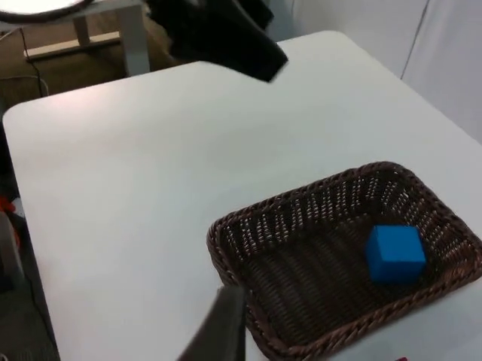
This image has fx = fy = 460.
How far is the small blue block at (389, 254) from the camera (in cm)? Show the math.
Physical size ≈ 6.9 cm
Opposite edges: (366, 254), (424, 254)
Apparent size = 424 - 366 = 58 px
Distance = focal length * physical size / apparent size = 460 * 6.9 / 58 = 54.7 cm
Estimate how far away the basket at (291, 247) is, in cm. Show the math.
Physical size ≈ 19.3 cm
Opposite edges: (311, 184), (383, 324)
Apparent size = sqrt((383 - 311)^2 + (324 - 184)^2) = 157 px
Distance = focal length * physical size / apparent size = 460 * 19.3 / 157 = 56.5 cm
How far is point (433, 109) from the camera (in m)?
0.829
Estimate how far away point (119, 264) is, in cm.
57.9
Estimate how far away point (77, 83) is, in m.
2.063
